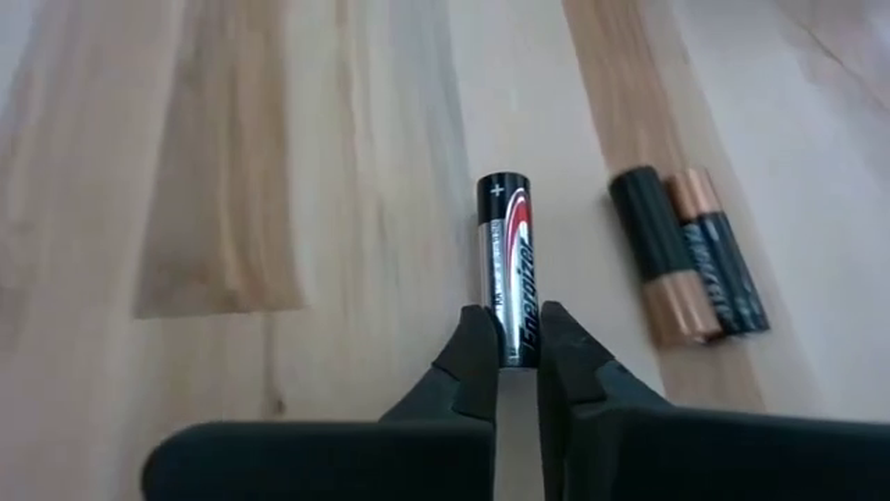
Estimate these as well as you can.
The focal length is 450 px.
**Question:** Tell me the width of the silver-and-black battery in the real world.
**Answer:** 1.3 centimetres

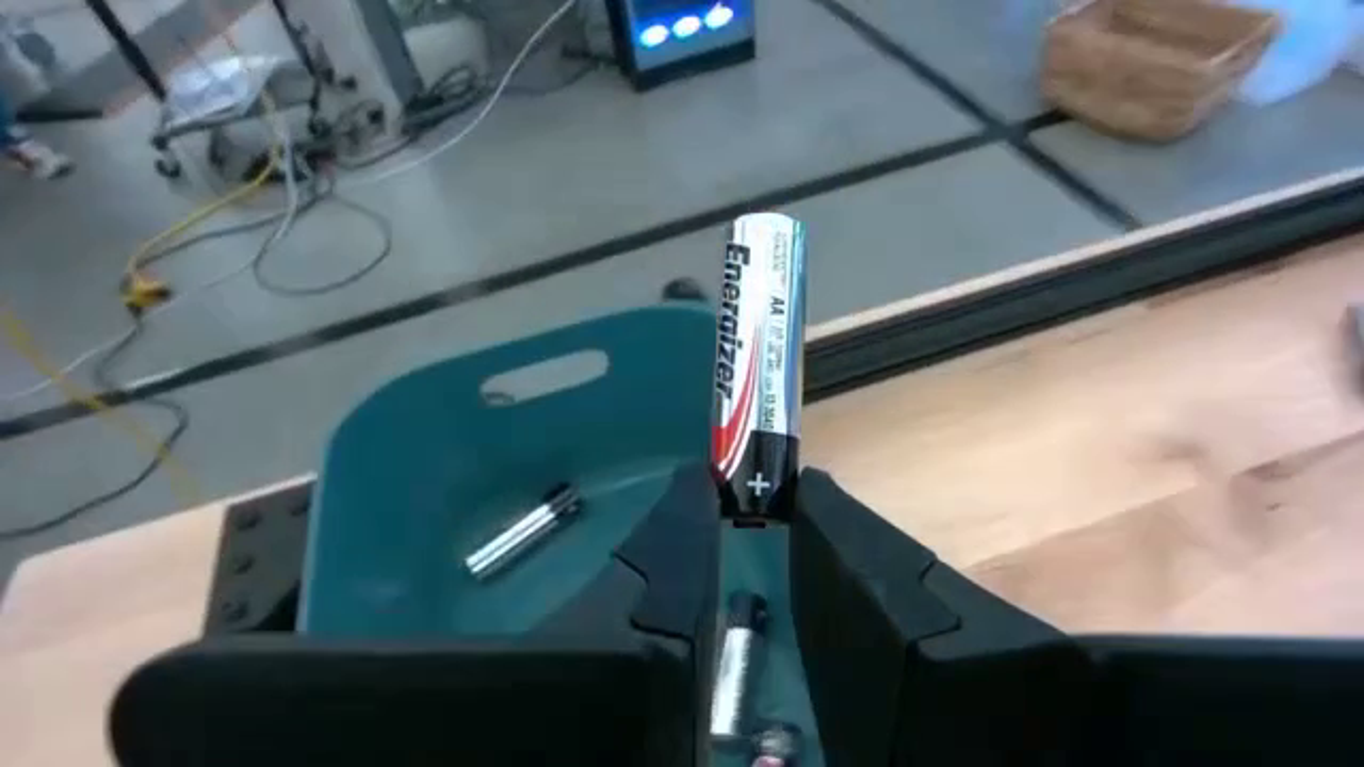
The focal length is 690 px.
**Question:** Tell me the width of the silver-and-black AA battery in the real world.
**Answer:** 1.3 centimetres

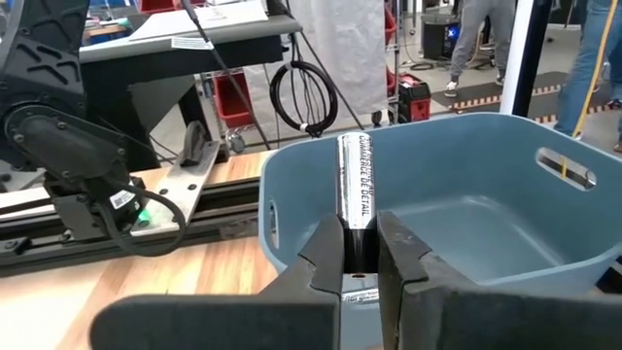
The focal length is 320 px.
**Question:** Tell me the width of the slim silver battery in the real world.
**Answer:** 1.3 centimetres

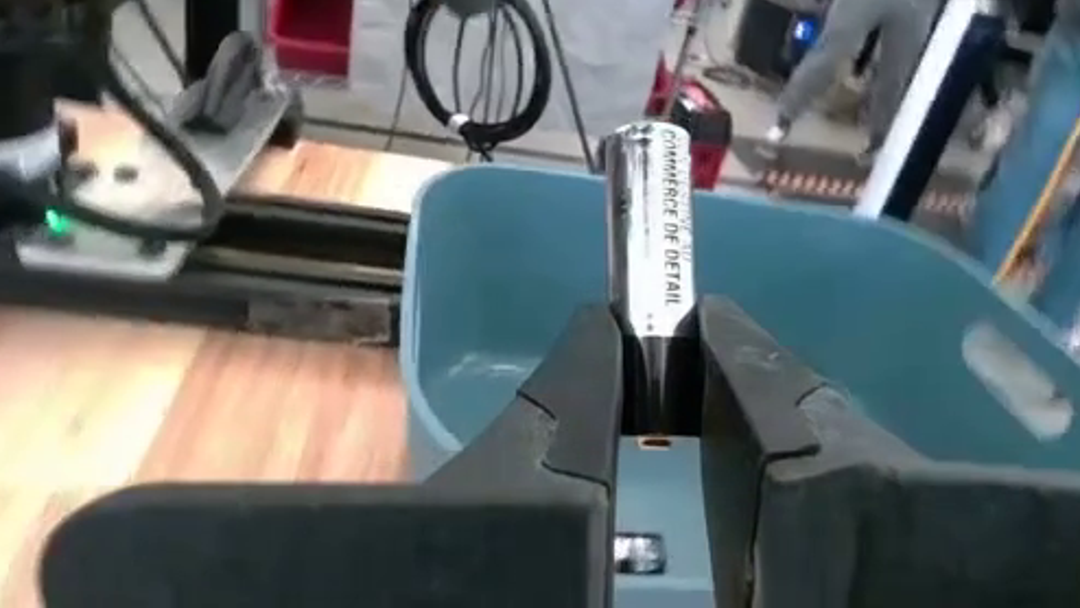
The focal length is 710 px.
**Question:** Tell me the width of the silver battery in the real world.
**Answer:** 1.3 centimetres

